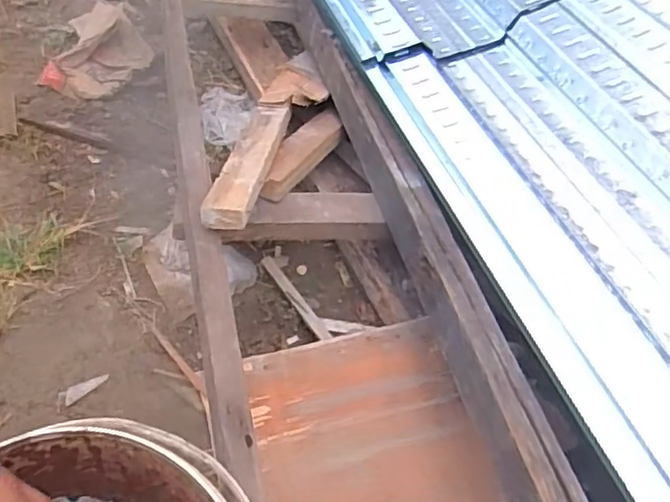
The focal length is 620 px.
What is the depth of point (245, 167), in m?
0.920
